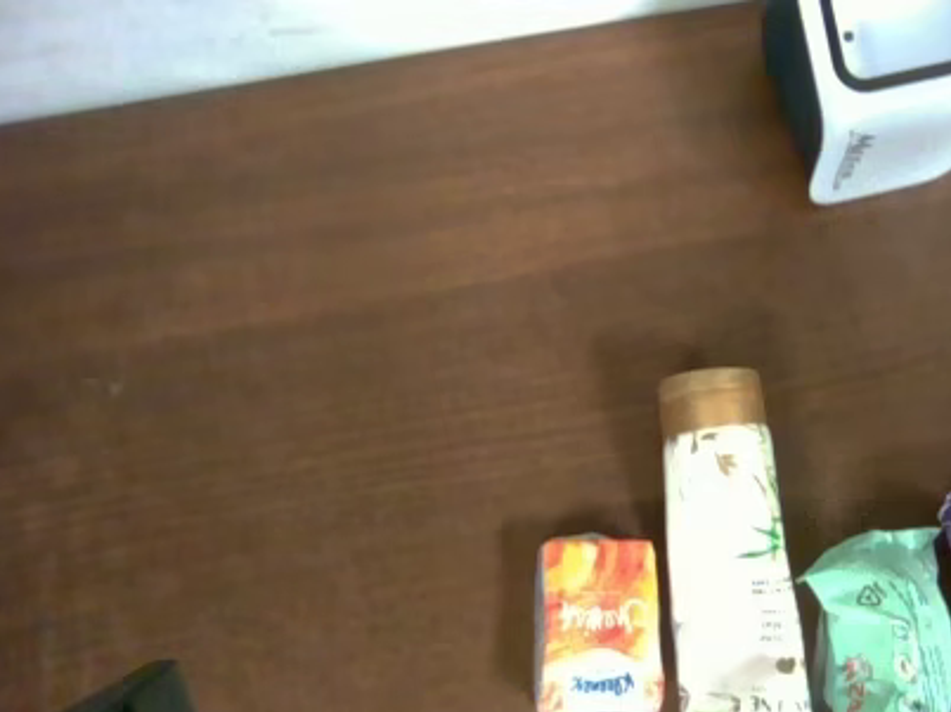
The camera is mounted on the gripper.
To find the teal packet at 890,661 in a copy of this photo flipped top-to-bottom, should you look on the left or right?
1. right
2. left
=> 1
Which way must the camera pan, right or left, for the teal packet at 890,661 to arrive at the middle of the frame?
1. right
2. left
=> 1
